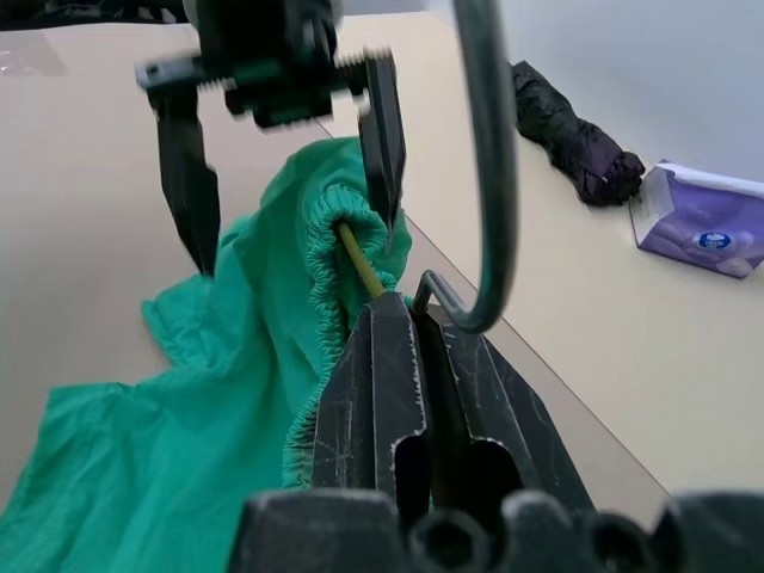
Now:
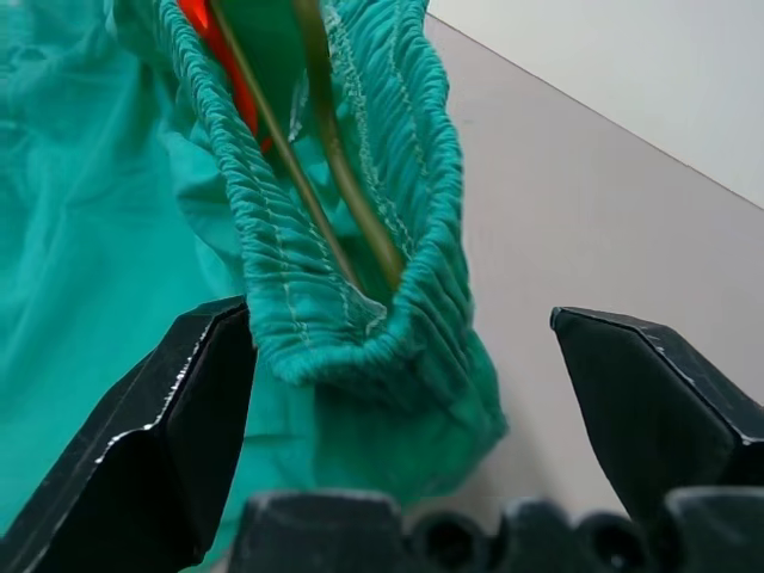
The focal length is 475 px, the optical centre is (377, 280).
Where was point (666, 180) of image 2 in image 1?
out of view
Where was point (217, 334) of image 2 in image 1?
on the gripper
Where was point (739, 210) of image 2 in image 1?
out of view
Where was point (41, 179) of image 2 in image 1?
[158, 475]
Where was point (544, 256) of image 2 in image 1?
out of view
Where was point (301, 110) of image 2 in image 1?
out of view
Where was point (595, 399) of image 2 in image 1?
on the gripper
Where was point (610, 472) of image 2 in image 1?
on the gripper
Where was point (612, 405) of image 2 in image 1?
on the gripper
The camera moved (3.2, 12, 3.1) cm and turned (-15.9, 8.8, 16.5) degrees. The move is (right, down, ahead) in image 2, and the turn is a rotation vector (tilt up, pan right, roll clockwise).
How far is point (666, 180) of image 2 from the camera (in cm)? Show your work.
Match in image 1: out of view, so can't triangulate
Depth ≈ 31.3 cm
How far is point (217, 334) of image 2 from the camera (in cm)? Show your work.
Match in image 1: it moves with the camera, so can't triangulate
Depth ≈ 7.3 cm
